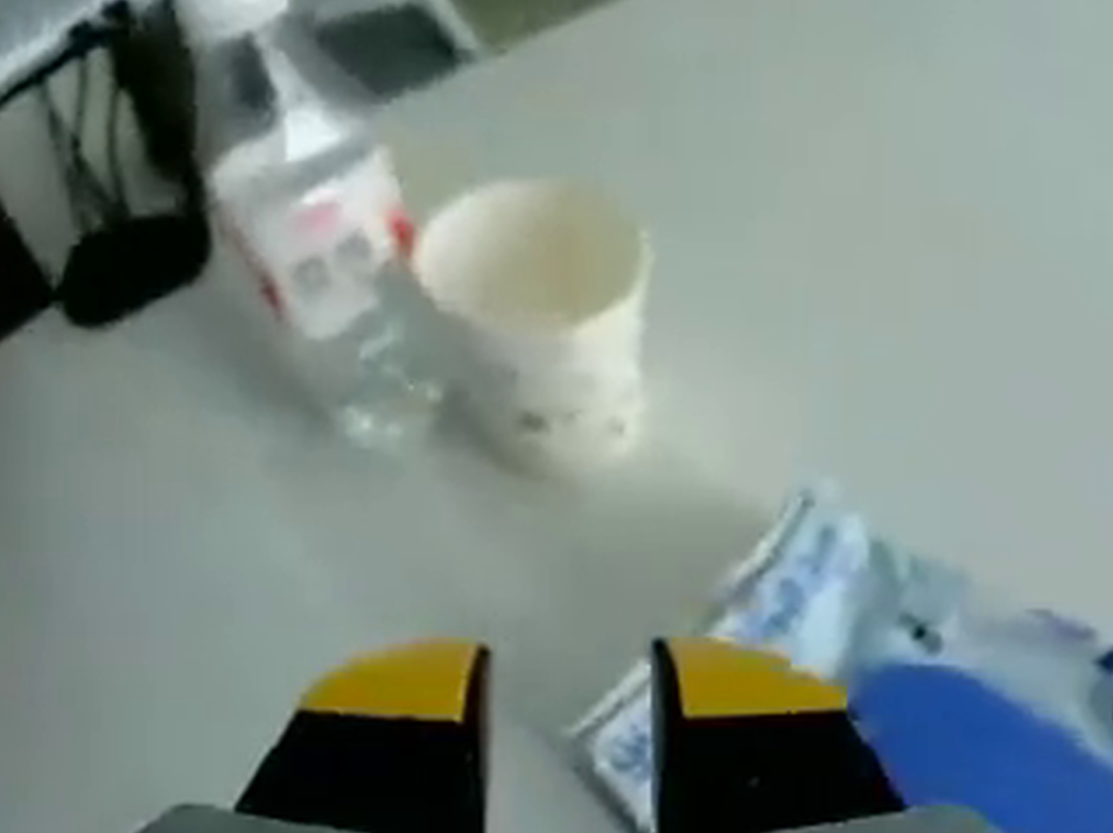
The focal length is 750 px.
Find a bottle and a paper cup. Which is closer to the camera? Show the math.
Bottle: at (306, 190), depth ~ 19.7 cm
Paper cup: at (530, 274), depth ~ 24.7 cm
Comparison: 19.7 < 24.7
Answer: bottle
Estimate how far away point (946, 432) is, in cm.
23.2
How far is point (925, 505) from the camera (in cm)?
21.4
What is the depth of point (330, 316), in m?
0.222
